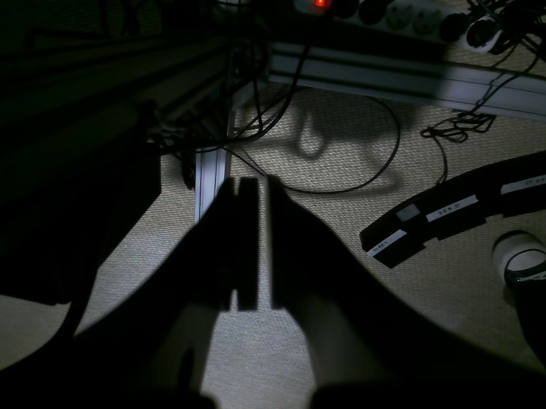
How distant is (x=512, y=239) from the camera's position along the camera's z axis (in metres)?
0.681

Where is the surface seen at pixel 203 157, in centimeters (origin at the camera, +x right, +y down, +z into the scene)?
(-14.9, -10.2, 66.2)

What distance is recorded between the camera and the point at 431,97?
20.98 inches

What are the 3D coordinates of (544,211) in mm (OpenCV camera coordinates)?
(548, 15, 655)

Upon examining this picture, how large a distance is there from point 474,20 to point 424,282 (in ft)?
1.787

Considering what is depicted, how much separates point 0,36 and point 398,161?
0.928 meters

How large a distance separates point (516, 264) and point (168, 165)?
31.18 inches

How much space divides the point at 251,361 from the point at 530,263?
29.16 inches

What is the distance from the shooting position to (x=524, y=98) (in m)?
0.517

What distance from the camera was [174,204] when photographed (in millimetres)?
785

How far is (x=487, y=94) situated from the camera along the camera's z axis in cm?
51.8

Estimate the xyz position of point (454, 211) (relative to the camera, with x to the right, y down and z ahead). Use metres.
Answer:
(0.354, 0.014, 0.627)

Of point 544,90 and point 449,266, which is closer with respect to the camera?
point 544,90

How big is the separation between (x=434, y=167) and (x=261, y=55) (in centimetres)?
39.9

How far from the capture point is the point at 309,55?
53.7cm

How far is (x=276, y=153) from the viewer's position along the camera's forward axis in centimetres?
64.9

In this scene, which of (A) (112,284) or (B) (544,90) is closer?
(B) (544,90)

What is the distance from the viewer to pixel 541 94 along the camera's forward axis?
513mm

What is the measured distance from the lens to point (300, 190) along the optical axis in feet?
2.259

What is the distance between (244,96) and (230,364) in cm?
78.3
